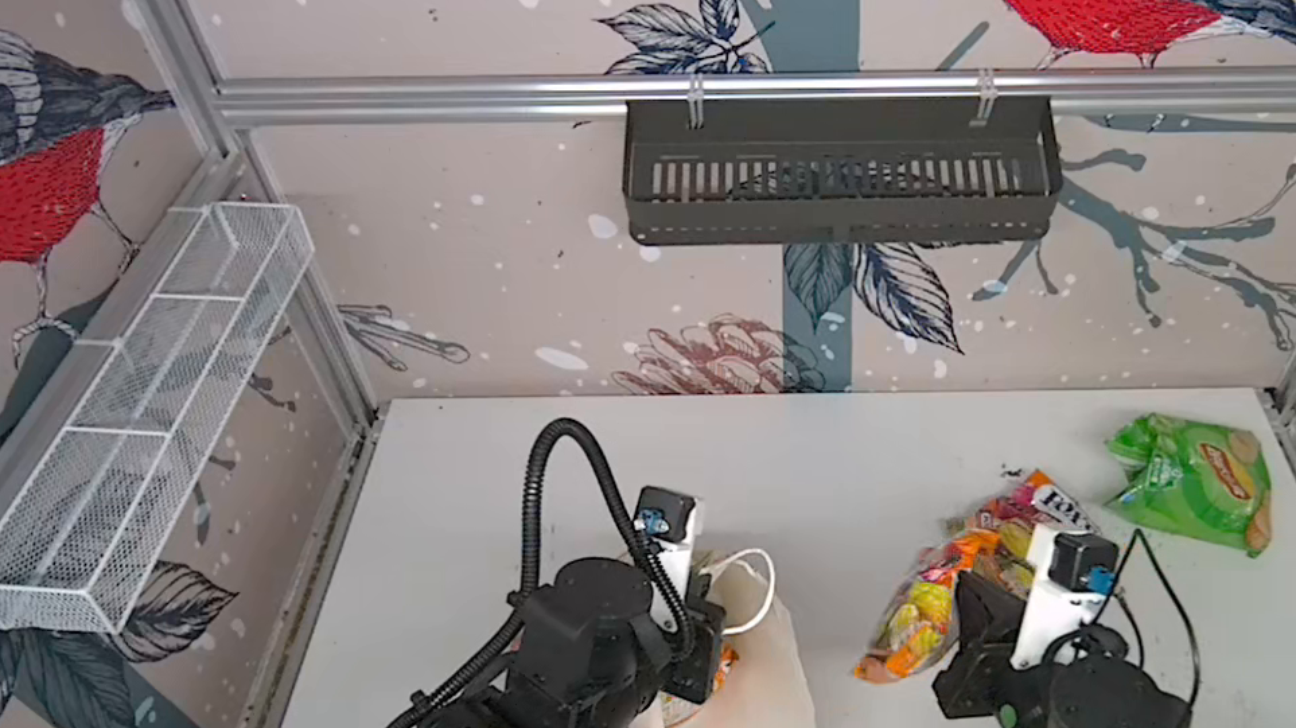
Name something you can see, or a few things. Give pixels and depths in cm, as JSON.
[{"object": "green snack packet", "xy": [1207, 483], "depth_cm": 103.5}]
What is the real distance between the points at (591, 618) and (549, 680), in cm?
4.4
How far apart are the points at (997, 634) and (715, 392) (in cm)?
69.4
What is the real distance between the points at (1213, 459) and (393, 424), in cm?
97.5
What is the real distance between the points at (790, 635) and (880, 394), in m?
0.542
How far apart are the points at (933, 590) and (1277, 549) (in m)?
0.598
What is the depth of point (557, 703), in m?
0.541
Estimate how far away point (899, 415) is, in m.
1.249
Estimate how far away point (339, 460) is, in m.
1.239
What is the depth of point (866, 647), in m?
0.745
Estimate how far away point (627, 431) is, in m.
1.246
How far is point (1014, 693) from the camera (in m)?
0.609
